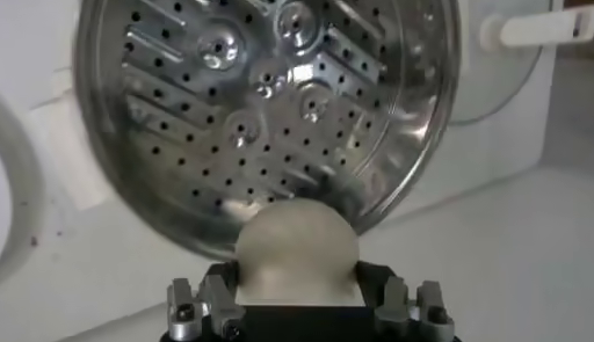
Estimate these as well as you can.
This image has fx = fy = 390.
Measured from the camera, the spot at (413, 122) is 37.6 cm away.
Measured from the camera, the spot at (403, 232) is 63.3 cm away.
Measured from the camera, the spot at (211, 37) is 32.0 cm away.
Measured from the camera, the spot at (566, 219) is 59.8 cm away.
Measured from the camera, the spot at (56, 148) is 26.0 cm away.
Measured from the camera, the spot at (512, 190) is 70.4 cm away.
